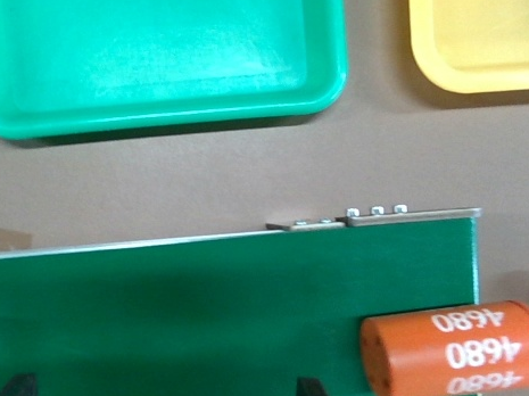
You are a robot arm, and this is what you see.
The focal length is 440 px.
Which direction, right or left, gets the green tray located at 84,41 over to the glossy yellow tray located at 484,9?
right
Direction check: does moving the orange cylinder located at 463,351 to the green tray located at 84,41 mean going left or right in the image?
left
With respect to the image's vertical axis, is the orange cylinder displaced down or up from the green tray located at 84,41?
down
